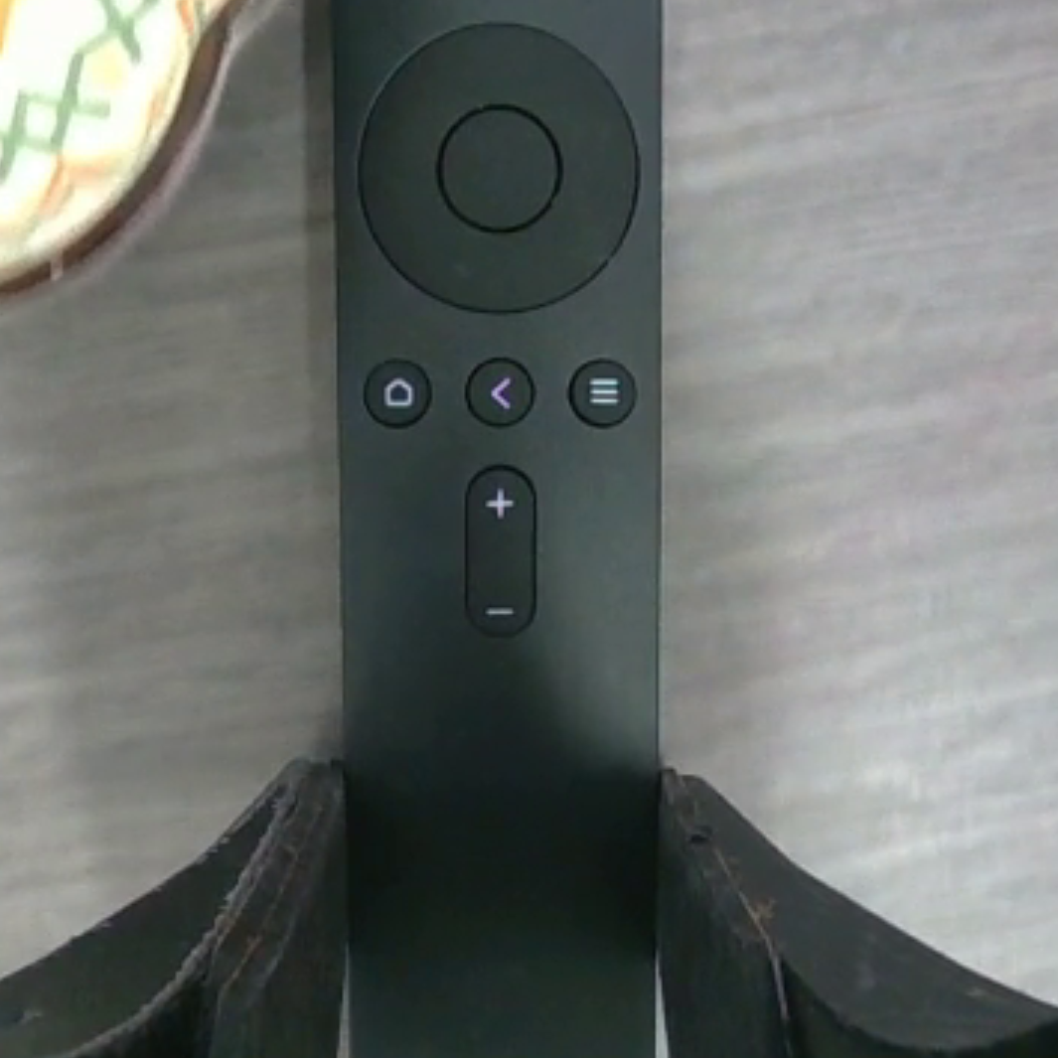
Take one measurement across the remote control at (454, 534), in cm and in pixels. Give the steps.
Actual span ≈ 3.7 cm
Opposite edges: (344, 534), (657, 534)
Apparent span = 657 − 344 = 313 px
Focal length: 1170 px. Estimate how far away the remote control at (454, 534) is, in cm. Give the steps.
Distance from the camera = focal length × actual span / apparent span = 1170 × 3.7 / 313 = 13.8 cm
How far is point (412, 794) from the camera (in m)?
0.14
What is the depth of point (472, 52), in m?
0.13
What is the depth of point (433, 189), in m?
0.13
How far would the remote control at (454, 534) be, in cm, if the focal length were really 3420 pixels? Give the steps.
Distance from the camera = focal length × actual span / apparent span = 3420 × 3.7 / 313 = 40.4 cm
